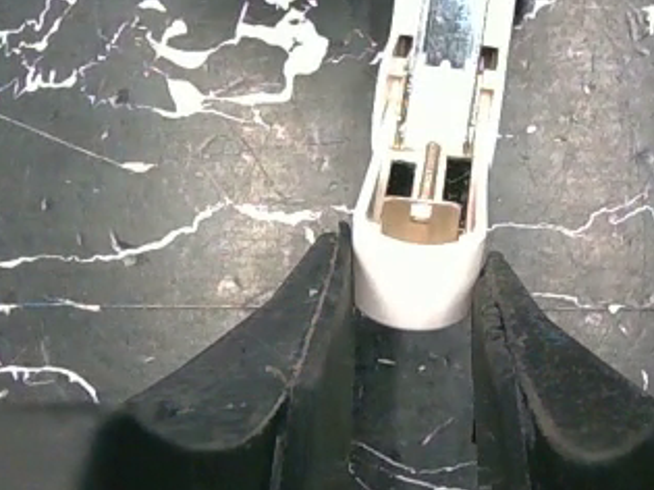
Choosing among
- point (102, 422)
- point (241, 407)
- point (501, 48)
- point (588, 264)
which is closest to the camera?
point (102, 422)

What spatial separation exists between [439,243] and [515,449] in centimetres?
5.4

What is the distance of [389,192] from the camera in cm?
16.2

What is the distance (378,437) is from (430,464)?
0.013 meters

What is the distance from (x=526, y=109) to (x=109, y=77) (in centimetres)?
10.0

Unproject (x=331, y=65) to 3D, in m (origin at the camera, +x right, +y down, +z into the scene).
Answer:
(0.001, -0.044, 0.196)

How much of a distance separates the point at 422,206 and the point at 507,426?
0.182ft

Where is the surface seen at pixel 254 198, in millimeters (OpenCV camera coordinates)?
(-17, -11, 195)

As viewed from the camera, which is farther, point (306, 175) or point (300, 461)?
point (306, 175)

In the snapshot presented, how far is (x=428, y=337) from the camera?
0.192m

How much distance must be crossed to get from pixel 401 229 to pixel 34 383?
102mm

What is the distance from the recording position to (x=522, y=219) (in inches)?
7.61

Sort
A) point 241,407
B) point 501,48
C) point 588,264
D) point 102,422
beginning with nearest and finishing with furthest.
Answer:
point 102,422, point 241,407, point 501,48, point 588,264

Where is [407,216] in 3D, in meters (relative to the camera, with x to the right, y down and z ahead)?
(0.014, -0.005, 0.136)

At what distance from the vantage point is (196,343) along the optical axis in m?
0.193

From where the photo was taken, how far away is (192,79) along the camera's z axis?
7.74 inches

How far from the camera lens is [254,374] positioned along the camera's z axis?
0.091 metres

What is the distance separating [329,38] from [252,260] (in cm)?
5.7

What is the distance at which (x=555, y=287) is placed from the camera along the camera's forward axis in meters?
0.192

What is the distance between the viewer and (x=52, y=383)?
0.192 metres

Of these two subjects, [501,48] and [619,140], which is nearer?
[501,48]

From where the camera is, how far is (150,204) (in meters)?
0.195

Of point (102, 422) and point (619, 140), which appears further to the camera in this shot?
point (619, 140)
